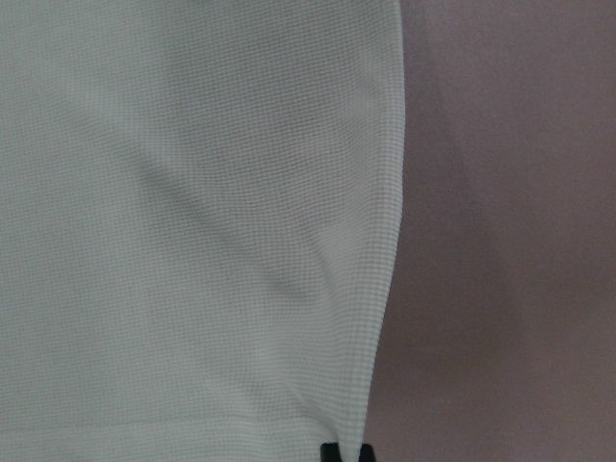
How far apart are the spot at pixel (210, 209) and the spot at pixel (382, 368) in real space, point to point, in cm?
approx. 11.0 centimeters
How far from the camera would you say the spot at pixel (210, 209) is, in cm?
approx. 21.4 centimeters
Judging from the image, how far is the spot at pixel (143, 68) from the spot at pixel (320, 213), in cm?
approx. 11.4 centimeters
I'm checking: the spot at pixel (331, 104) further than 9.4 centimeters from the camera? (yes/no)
yes
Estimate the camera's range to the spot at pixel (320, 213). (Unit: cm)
approx. 20.5 centimeters
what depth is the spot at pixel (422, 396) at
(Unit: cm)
approx. 20.3 centimeters
